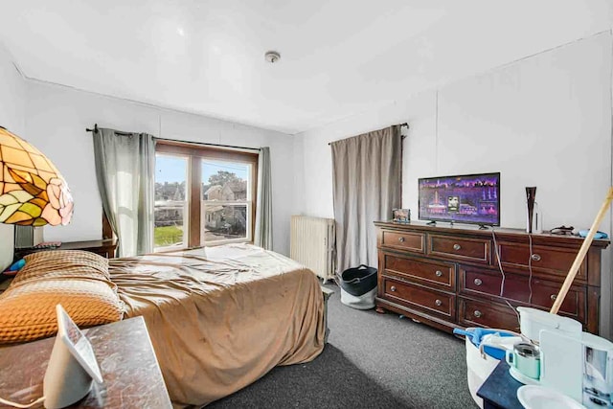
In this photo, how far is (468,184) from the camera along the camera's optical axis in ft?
7.81

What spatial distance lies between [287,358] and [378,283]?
135cm

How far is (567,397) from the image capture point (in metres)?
0.82

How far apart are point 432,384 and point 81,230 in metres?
3.68

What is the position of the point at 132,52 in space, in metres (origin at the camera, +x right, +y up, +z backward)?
(-1.39, 1.22, -2.05)

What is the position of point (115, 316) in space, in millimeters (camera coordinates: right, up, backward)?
(-900, -528, -1205)

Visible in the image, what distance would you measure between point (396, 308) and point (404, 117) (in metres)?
2.19

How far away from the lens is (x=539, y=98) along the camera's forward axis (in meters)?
2.14

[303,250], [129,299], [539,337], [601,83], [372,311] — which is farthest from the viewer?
[303,250]

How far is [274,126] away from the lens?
13.8 ft

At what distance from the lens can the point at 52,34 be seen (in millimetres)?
1836

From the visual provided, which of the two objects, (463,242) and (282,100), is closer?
(463,242)

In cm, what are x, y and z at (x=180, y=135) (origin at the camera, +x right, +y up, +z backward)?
(-171, 94, -347)

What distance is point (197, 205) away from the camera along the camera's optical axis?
371 cm

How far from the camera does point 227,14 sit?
1.63 m

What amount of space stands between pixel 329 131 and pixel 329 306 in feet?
8.44

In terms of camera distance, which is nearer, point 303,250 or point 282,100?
point 282,100

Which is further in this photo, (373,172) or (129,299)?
(373,172)

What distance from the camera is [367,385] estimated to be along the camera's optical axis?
1767 millimetres

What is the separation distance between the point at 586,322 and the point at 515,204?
38.2 inches

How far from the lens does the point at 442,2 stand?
1540 millimetres

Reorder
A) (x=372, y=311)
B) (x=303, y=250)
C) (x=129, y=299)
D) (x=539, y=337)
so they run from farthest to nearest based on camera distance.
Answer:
(x=303, y=250) > (x=372, y=311) > (x=129, y=299) > (x=539, y=337)

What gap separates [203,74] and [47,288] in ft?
6.70
